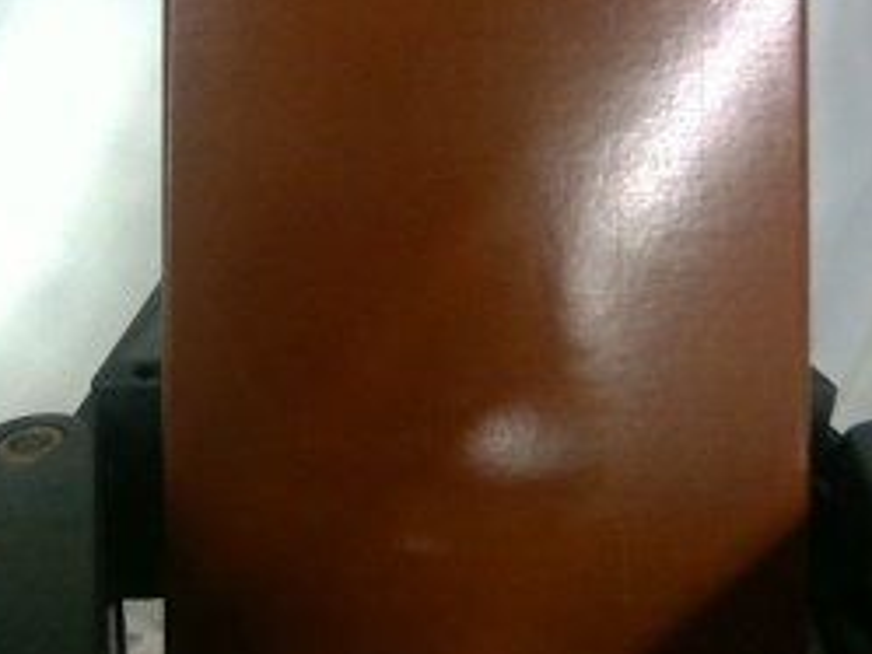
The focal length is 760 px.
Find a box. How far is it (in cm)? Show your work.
Location: (485, 271)
Edge pixels: (166, 286), (807, 286)
Apparent size = 807 − 166 = 641 px
Physical size ≈ 5.8 cm
Depth = focal length × physical size / apparent size = 760 × 5.8 / 641 = 6.9 cm
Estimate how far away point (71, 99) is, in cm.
20.8
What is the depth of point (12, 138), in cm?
20.6
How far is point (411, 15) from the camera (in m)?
0.07
